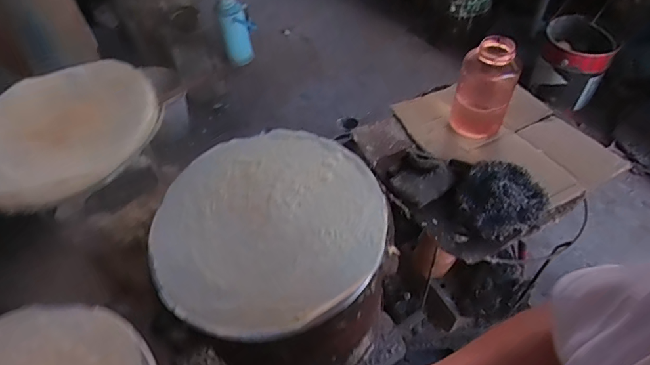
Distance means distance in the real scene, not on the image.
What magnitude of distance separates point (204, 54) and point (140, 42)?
1.020 ft

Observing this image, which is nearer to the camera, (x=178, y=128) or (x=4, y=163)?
(x=4, y=163)

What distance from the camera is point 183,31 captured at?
81.44 inches

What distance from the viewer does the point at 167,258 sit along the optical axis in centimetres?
66.0

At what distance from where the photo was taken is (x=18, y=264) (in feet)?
6.067

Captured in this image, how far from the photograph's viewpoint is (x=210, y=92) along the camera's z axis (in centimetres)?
223.4

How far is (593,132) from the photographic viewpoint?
5.960 feet

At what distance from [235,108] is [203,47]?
36.2 centimetres

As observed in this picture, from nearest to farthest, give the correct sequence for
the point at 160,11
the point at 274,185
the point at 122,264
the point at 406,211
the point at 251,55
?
the point at 274,185 → the point at 406,211 → the point at 122,264 → the point at 160,11 → the point at 251,55

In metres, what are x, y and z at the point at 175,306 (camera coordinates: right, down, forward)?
(-0.213, 0.176, 0.611)

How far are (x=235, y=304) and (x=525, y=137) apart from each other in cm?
68.1

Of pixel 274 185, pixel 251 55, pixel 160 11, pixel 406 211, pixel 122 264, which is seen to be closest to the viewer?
pixel 274 185

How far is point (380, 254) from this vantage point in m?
0.642

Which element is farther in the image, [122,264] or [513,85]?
[122,264]

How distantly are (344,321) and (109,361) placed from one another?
1.009 ft

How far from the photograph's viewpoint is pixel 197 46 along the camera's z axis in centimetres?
211.9

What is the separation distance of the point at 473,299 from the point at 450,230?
0.321 metres

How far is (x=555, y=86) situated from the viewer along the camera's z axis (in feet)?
7.011

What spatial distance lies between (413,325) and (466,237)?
420 mm

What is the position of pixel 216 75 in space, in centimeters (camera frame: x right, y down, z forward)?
(-56.5, -55.8, 223.5)

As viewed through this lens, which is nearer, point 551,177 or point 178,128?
point 551,177

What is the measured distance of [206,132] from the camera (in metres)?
2.247

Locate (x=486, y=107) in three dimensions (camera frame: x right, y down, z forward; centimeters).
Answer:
(35.3, -16.3, 93.7)
